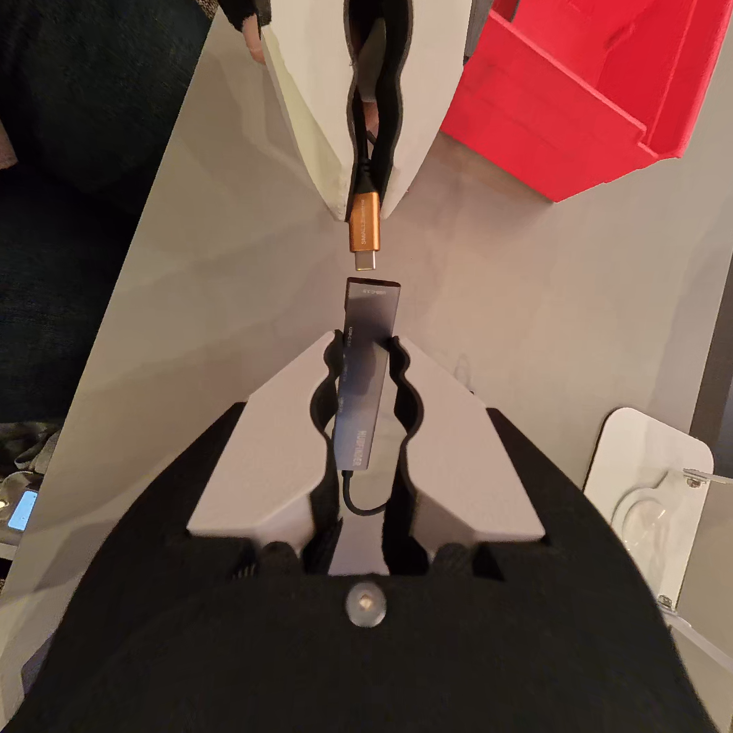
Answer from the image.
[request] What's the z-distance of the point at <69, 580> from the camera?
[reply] 22.5 centimeters
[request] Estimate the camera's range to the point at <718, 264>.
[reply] 39.8 centimeters
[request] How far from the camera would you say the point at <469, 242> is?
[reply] 31.1 centimeters
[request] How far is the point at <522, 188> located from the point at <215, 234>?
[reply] 28.1 centimeters
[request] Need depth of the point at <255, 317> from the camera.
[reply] 26.0 centimeters
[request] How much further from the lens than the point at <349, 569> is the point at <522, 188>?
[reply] 4.7 centimeters
